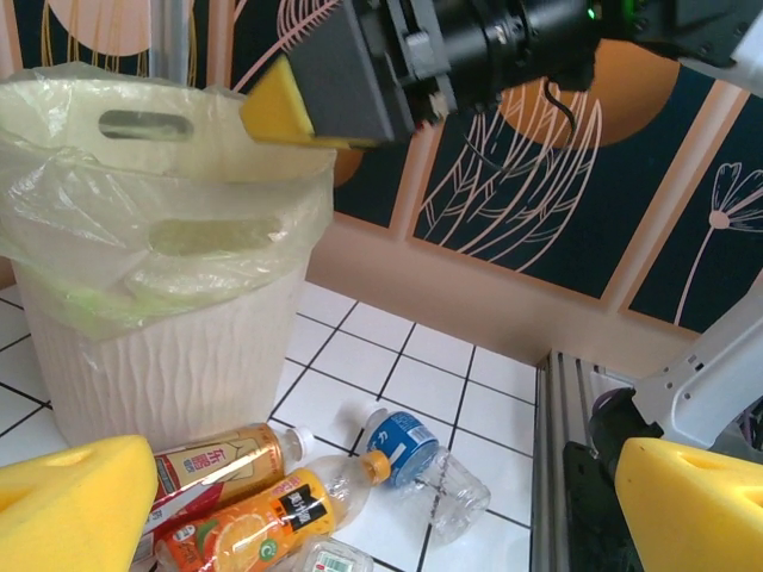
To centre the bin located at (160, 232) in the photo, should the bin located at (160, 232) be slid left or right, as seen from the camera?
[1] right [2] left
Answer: [1] right
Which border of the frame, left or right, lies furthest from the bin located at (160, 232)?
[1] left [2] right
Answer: [2] right
